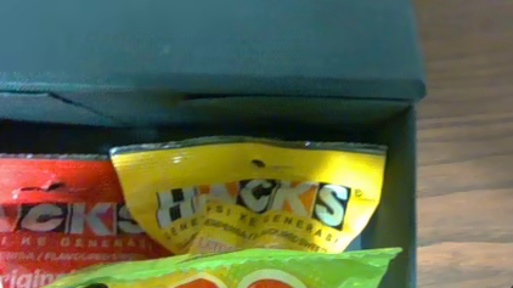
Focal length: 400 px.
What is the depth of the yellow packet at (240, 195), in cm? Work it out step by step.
Physical size ≈ 10.9 cm
Edge pixels: (126, 196), (380, 194)
Apparent size = √((380 − 126)² + (196 − 194)²) = 254 px
Distance = focal length × physical size / apparent size = 400 × 10.9 / 254 = 17.2 cm
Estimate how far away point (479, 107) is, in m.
0.21
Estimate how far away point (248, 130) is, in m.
0.19
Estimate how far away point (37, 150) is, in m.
0.19
